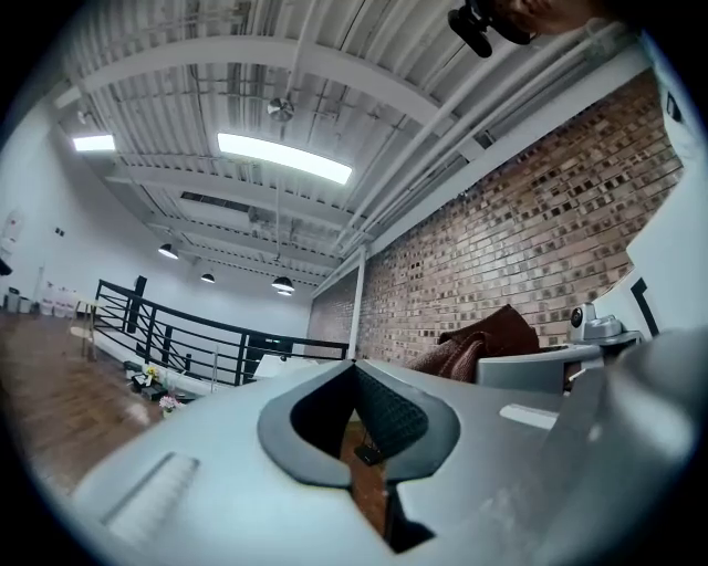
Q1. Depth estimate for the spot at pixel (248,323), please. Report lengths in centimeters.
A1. 543.4 centimeters

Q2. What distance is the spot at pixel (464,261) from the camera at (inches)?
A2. 43.9 inches

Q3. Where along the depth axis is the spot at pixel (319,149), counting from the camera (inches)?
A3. 62.7 inches

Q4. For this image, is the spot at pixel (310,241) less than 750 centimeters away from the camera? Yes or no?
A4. yes

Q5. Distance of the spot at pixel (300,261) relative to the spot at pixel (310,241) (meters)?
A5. 0.630 meters

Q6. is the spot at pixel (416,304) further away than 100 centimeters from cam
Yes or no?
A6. yes

